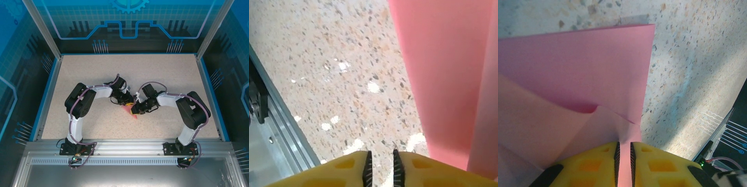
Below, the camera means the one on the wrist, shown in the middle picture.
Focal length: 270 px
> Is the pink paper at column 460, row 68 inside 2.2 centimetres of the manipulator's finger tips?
Nope.
